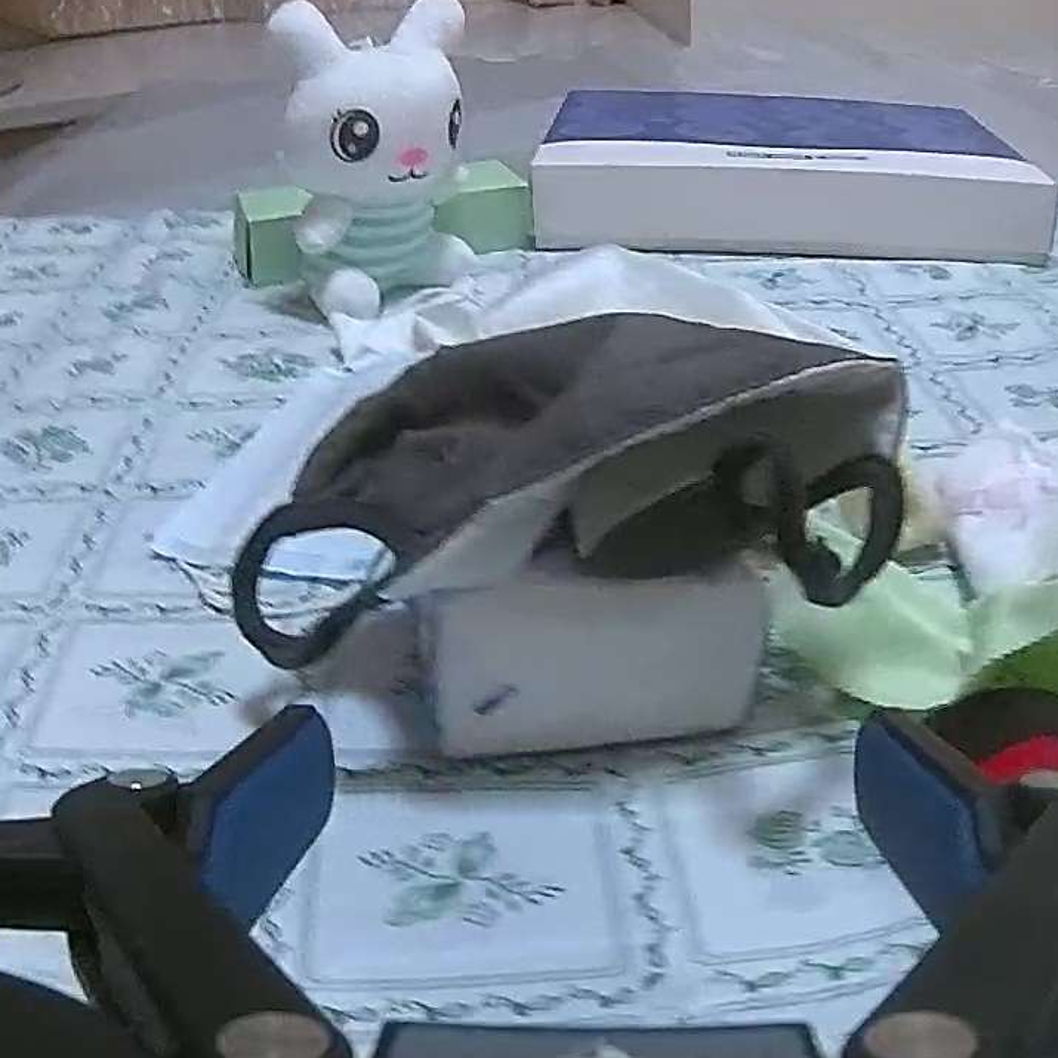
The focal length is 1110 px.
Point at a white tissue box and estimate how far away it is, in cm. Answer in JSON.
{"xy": [549, 659], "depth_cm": 30.0}
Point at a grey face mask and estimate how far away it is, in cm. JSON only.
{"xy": [665, 446], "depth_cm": 26.9}
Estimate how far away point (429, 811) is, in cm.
29.8
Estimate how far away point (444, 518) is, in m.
0.278
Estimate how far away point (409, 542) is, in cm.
29.1
